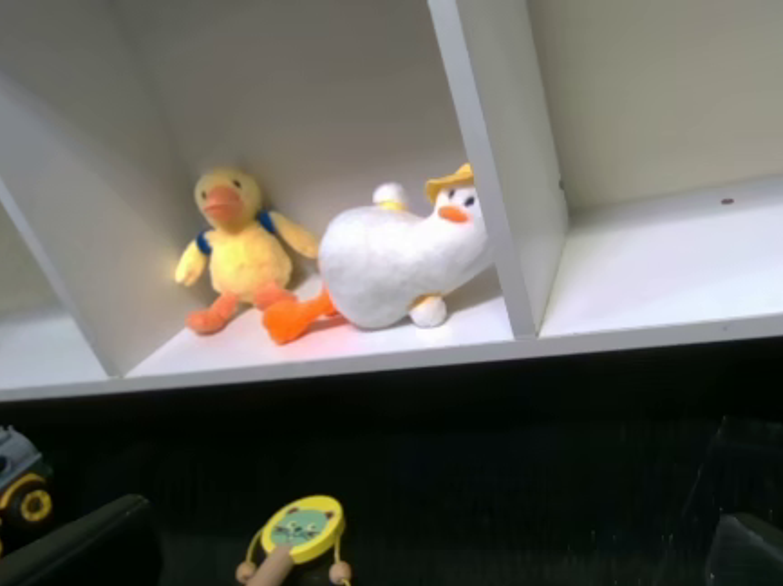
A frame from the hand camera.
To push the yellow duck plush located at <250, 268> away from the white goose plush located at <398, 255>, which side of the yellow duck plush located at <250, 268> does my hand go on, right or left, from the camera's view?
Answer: right
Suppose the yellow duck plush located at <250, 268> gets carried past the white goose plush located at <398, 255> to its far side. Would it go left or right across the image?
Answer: right
